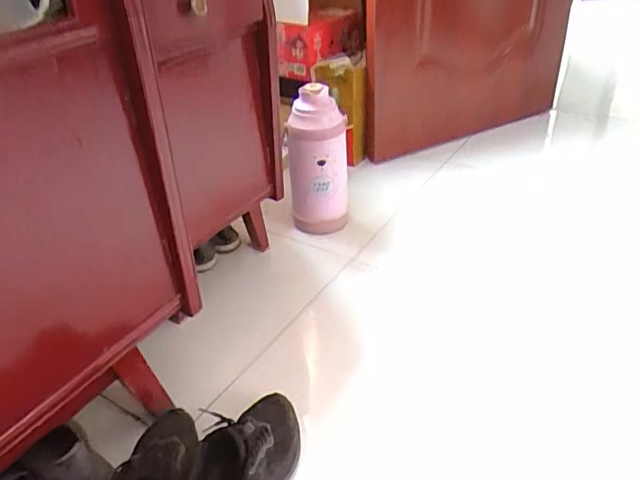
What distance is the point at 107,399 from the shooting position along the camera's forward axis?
3.161 feet

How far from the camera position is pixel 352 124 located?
1508mm

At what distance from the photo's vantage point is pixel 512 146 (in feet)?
5.882

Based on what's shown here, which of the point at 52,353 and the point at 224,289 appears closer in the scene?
the point at 52,353

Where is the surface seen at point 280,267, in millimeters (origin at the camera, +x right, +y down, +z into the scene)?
(-113, 77, 1498)

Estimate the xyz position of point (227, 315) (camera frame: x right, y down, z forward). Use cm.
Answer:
(-28.2, 23.0, 161.6)

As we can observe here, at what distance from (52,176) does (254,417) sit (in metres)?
0.513

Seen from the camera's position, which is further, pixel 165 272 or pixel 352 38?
pixel 352 38

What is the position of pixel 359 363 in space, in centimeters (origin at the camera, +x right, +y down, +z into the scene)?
(12.1, 38.4, 164.6)

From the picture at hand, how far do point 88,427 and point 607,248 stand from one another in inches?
67.86

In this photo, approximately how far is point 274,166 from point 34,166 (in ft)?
1.508

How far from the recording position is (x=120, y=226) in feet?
2.893

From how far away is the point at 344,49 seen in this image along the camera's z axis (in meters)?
1.481

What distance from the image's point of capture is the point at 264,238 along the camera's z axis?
1.335 metres

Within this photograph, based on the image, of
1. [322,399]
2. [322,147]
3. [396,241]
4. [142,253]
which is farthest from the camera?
[322,399]

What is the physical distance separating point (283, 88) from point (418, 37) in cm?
43.2

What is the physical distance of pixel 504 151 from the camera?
178.6 centimetres

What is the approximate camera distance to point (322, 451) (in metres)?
1.685

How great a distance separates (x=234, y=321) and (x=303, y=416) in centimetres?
37.1

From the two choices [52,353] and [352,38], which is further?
[352,38]

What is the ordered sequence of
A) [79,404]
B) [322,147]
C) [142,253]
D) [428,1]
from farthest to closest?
[428,1] > [322,147] > [142,253] > [79,404]

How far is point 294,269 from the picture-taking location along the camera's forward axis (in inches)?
58.66

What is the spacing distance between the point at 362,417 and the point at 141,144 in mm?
1184
